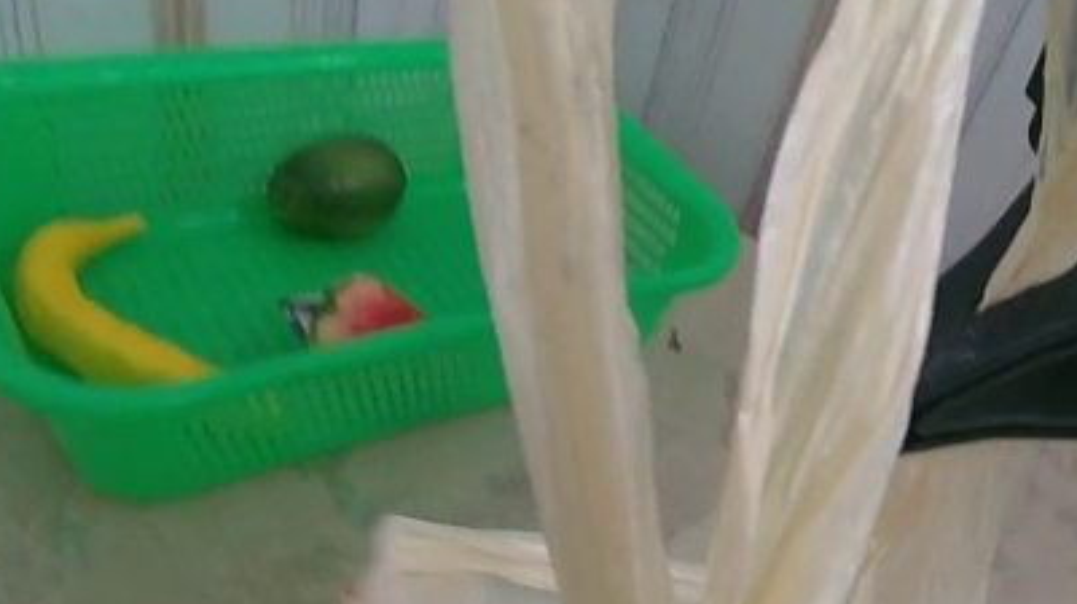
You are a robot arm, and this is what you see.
Width-wise, the avocado near [337, 186] comes in at 0.078 metres.
Of the banana near [92, 307] and the avocado near [337, 186], the lower depth value goes to the banana.
